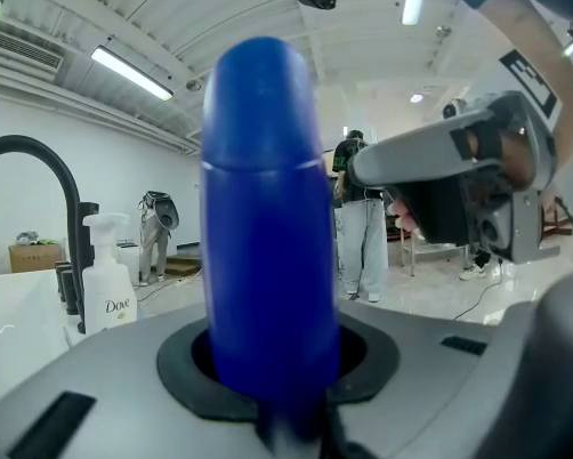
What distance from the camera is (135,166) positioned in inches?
90.31

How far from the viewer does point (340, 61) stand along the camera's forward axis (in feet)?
5.67

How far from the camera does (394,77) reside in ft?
5.76

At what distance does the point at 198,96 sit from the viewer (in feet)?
6.71

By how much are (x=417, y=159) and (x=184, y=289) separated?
2.37 m

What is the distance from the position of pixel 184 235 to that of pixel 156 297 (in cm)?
218.7

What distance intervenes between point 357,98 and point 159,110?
3237mm

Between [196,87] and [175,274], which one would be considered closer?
[196,87]

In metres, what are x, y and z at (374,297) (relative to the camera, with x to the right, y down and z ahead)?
(0.756, 0.590, 1.368)

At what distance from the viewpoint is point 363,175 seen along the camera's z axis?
0.338 ft

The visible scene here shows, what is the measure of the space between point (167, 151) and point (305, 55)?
3.17m

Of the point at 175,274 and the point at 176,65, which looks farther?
the point at 175,274

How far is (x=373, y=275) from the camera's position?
1385mm

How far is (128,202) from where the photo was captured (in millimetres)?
2246

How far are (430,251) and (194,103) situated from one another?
4528 millimetres

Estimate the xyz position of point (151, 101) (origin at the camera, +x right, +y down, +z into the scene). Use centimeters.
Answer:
(-215.8, -202.2, 183.3)

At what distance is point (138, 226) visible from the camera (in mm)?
2453

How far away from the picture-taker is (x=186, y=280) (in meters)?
2.20

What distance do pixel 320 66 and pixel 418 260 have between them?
9.738ft

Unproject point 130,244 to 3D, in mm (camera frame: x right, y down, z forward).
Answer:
(-2456, 303, 2147)
